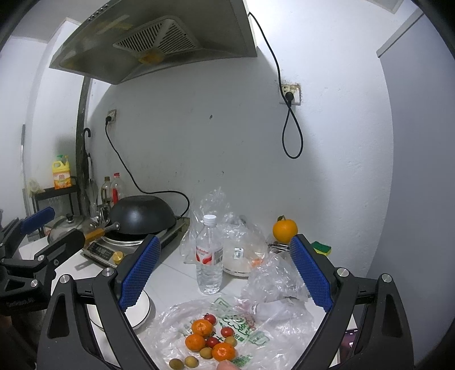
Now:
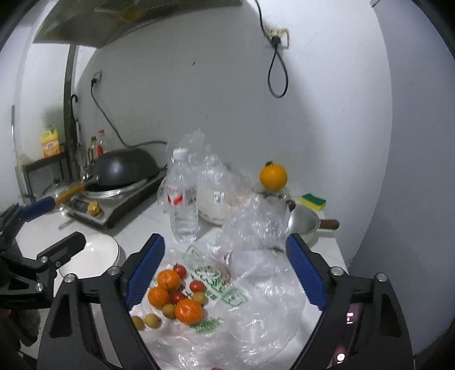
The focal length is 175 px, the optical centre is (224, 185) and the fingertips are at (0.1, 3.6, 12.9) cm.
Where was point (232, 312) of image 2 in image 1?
[259, 349]
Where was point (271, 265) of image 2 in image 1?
[289, 312]
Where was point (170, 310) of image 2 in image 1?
[207, 352]
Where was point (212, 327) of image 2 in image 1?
[243, 362]
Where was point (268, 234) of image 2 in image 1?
[288, 289]
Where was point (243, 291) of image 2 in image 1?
[266, 332]
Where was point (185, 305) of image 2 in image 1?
[222, 348]
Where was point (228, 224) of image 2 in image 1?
[253, 281]
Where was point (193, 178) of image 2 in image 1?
[219, 238]
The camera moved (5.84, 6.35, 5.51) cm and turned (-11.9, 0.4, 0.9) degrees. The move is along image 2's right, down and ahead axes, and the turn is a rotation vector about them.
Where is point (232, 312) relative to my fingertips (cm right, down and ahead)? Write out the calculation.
Match in image 1: (259, 349)
Lens distortion: too large to triangulate
Estimated depth ≈ 24.0 cm
Right of the camera ≈ 1.3 cm
Down from the camera ≈ 21.3 cm
Offset = (right, down, depth) - fingertips = (1.3, 21.3, 24.0) - (0.1, 3.6, 12.9) = (1.2, 17.7, 11.1) cm
If I closed now, would that point be between the fingertips? no
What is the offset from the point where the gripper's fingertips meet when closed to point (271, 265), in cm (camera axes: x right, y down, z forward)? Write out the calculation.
Match in image 1: (289, 312)
Lens distortion: too large to triangulate
Estimated depth ≈ 28.3 cm
Right of the camera ≈ 8.3 cm
Down from the camera ≈ 14.4 cm
Offset = (right, down, depth) - fingertips = (8.3, 14.4, 28.3) - (0.1, 3.6, 12.9) = (8.2, 10.8, 15.4) cm
If I closed now, would that point be between the fingertips? no
